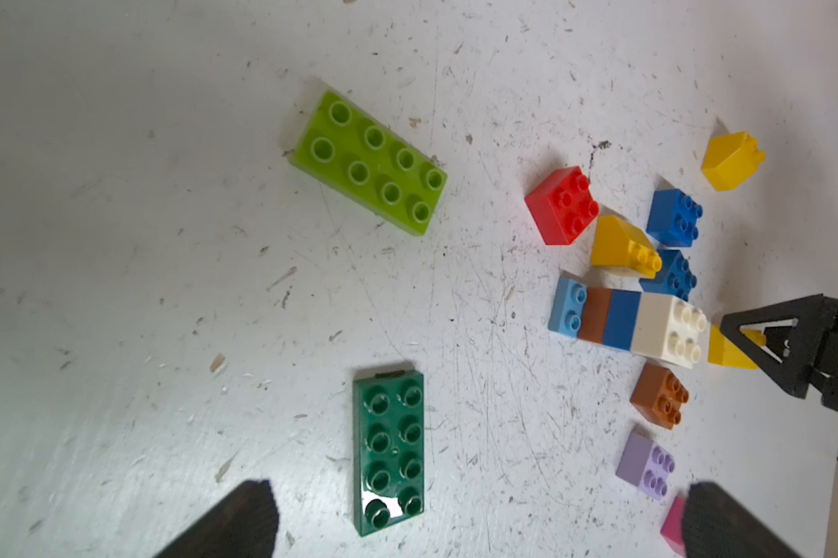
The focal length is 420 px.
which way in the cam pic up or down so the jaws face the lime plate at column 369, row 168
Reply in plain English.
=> Shift up, then it points at the lime plate at column 369, row 168.
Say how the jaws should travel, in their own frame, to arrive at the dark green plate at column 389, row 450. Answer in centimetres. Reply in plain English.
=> In the end effector's own frame, reaching the dark green plate at column 389, row 450 takes a move of 4.1 centimeters to the left, 6.9 centimeters down and 7.4 centimeters forward.
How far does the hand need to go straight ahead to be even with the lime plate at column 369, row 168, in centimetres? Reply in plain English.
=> 11.7 centimeters along the approach axis.
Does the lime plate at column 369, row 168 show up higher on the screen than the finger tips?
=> Yes.
